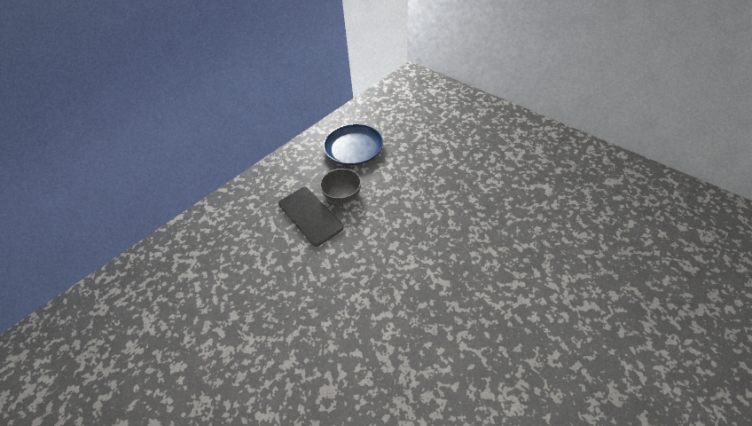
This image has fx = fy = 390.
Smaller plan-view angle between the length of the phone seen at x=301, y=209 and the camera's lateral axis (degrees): 51
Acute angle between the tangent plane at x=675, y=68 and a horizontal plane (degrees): 90
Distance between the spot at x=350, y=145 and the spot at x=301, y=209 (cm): 21.8
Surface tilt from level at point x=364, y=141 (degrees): 0
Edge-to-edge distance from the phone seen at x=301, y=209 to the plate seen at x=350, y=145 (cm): 9.0
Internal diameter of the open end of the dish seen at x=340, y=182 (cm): 8.2
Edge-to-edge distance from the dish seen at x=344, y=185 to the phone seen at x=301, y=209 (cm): 1.3
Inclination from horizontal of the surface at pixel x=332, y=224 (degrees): 0
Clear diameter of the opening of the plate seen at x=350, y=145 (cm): 13.6
